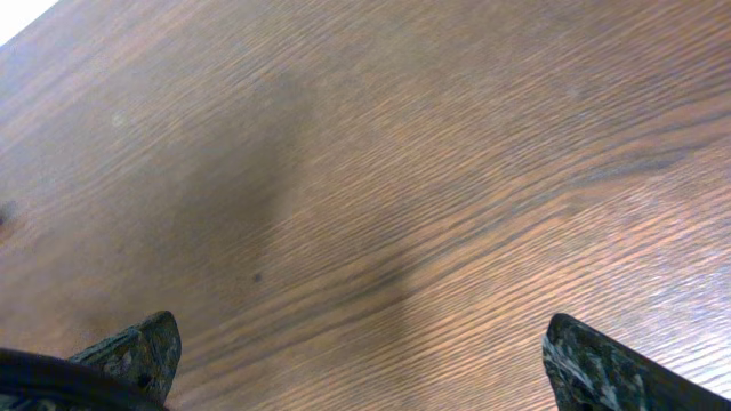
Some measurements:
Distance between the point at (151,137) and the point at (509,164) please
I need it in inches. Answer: approximately 10.0 inches
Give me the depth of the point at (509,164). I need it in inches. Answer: approximately 7.4 inches
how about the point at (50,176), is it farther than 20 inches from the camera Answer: no
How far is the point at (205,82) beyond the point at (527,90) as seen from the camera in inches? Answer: approximately 3.2 inches
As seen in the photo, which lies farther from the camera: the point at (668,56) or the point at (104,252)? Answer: the point at (104,252)
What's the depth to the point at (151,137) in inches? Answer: approximately 11.0 inches
